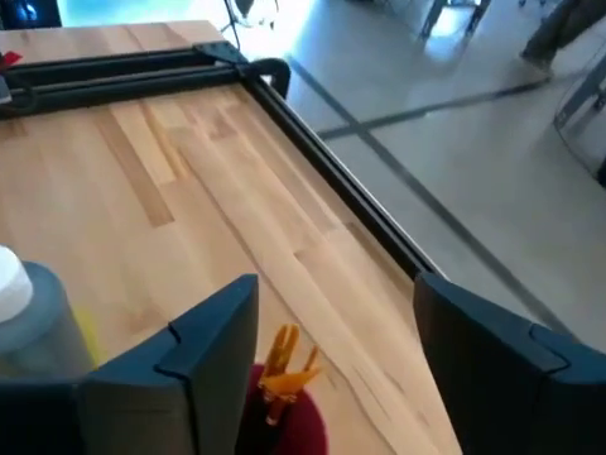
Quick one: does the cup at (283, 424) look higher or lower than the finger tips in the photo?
lower
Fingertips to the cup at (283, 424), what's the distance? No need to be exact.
13 centimetres
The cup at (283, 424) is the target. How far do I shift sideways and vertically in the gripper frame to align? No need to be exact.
2 centimetres left; 11 centimetres down
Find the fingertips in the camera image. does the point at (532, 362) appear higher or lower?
lower
